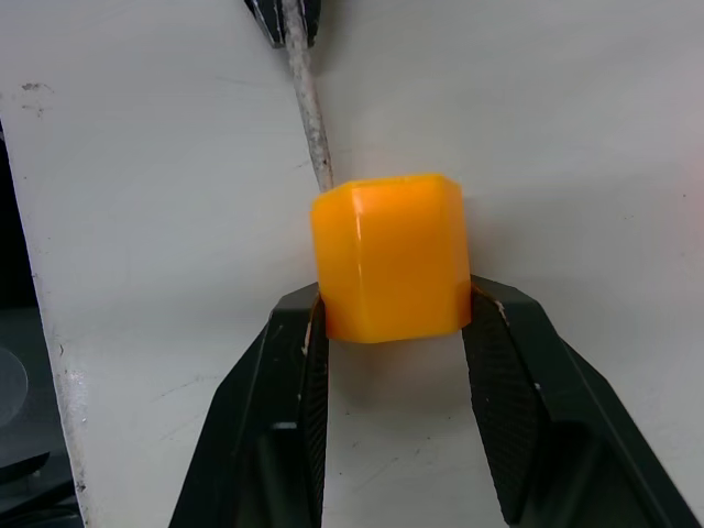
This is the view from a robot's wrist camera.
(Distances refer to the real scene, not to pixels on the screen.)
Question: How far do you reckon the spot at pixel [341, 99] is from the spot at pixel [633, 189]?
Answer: 2.9 inches

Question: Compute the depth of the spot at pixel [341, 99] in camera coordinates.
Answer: 4.1 inches

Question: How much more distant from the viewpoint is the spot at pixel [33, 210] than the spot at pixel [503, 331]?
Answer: 1.3 inches

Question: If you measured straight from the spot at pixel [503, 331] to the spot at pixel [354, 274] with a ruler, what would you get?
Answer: 1.1 inches

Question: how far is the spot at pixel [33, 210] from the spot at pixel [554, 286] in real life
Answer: 5.0 inches

